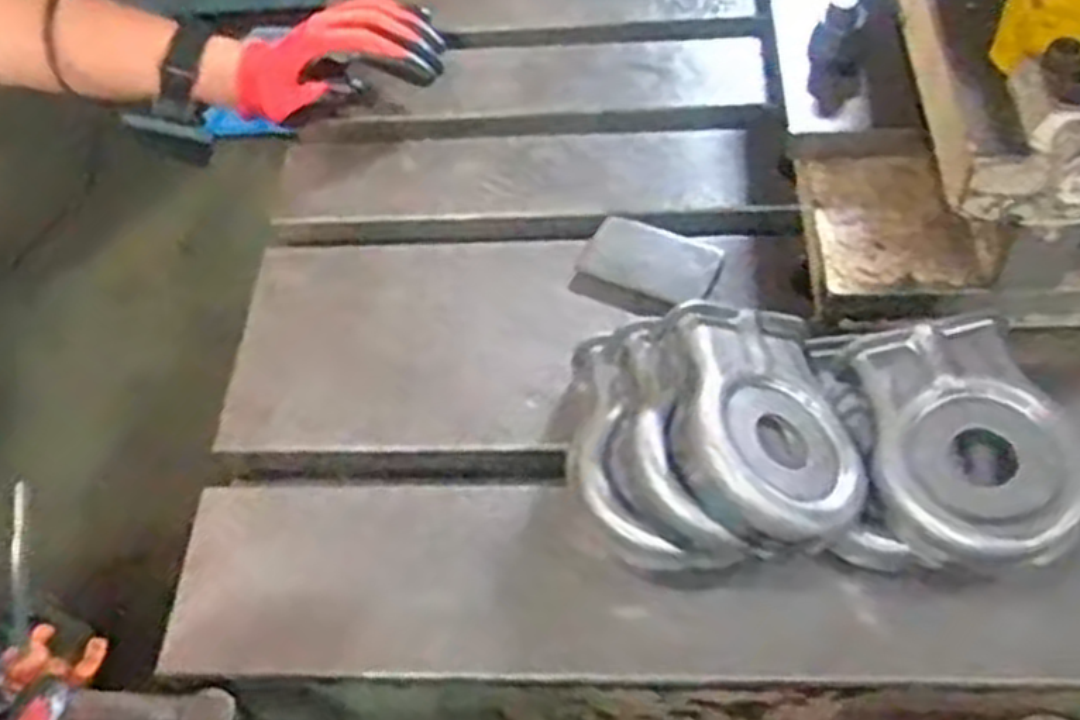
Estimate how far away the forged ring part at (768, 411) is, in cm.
54.4
